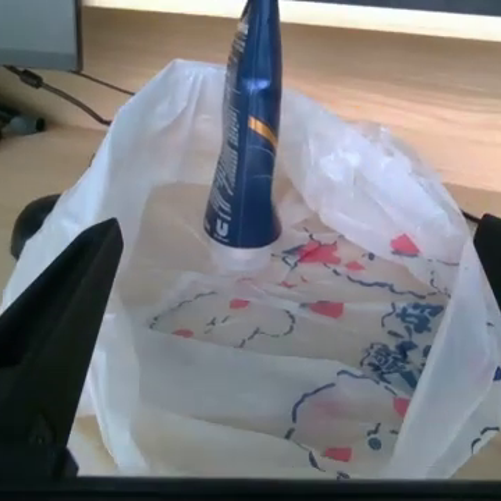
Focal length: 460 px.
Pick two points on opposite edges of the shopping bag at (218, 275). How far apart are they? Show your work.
True size ≈ 23.6 cm
Edge pixels: (81, 177), (469, 457)
Apparent size = √((469 - 81)² + (457 - 177)²) = 478 px
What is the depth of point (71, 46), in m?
0.448
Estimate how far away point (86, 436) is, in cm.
19.5
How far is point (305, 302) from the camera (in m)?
0.310
